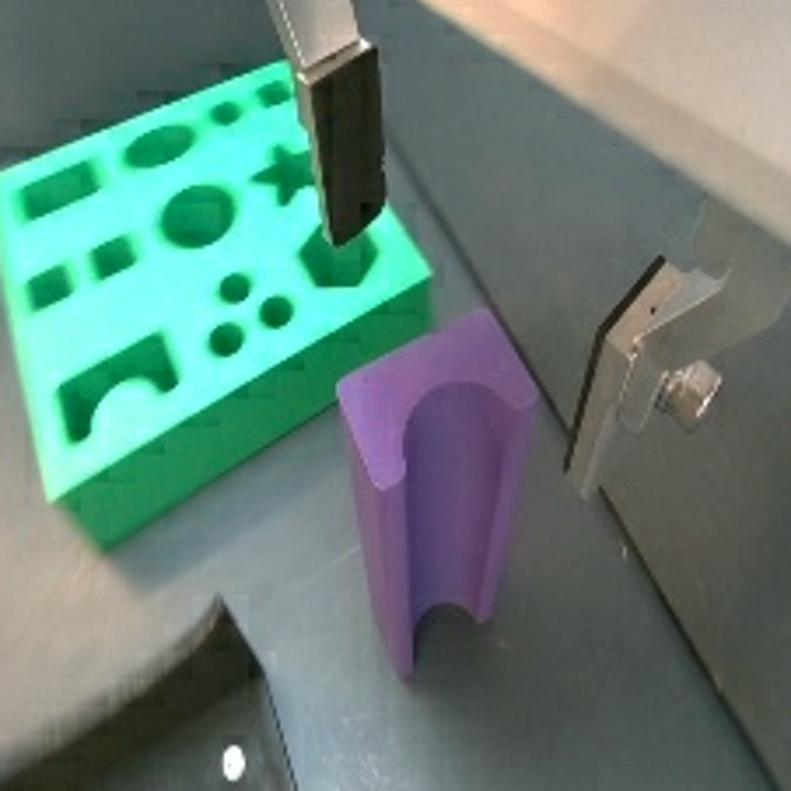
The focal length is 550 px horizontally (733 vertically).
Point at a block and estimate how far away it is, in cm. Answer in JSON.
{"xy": [180, 302], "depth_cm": 33.2}
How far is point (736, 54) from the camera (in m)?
0.064
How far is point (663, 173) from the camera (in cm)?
31.7
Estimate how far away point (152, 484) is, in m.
0.308
